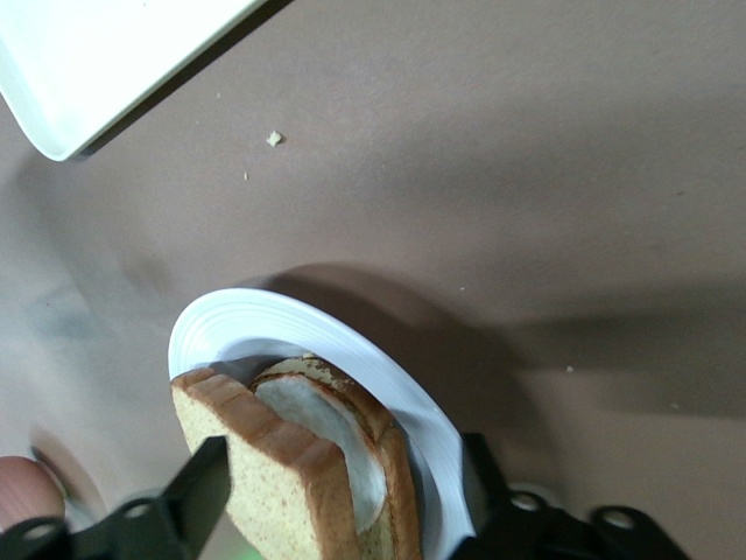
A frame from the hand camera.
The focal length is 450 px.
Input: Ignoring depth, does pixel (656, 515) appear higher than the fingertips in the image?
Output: no
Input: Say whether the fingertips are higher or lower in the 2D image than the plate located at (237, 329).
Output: lower
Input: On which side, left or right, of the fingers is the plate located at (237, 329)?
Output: left
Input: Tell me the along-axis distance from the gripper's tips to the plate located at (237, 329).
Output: roughly 7.3 centimeters
